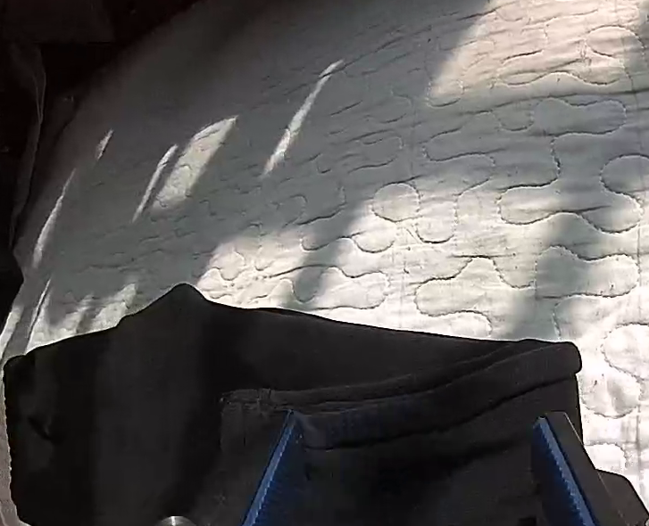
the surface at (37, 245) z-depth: 586 mm
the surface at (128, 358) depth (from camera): 261 mm
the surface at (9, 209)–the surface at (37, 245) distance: 205 mm
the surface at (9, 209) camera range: 727 mm
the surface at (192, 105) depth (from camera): 415 mm
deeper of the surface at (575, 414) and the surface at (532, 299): The surface at (532, 299)
